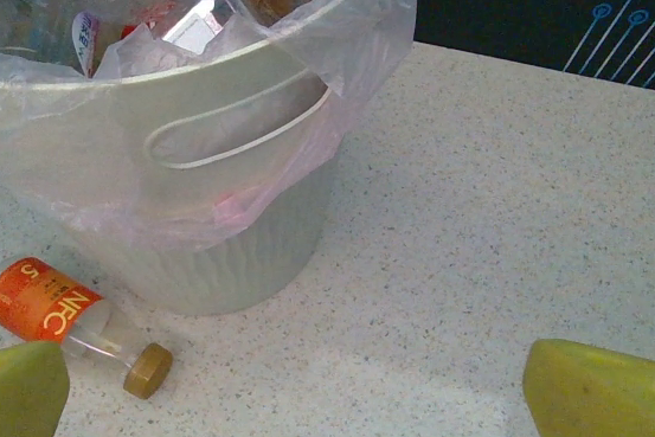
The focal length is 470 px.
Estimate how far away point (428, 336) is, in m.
0.397
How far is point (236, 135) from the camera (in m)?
0.192
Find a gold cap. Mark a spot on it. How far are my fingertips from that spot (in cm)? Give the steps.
Where the fingertips would meet: pixel (294, 364), depth: about 9.3 cm
Gold cap: pixel (147, 376), depth: about 34.4 cm
Ahead = object depth - fingertip depth = 34.4 - 9.3 = 25.1 cm
Right of the fingertips: about -10.6 cm
Down from the fingertips: about 10.3 cm
Straight-line distance = sqrt(ahead^2 + right^2 + down^2) = sqrt(25.1^2 + (-10.6)^2 + 10.3^2) = 29.1 cm
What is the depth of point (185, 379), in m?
0.380
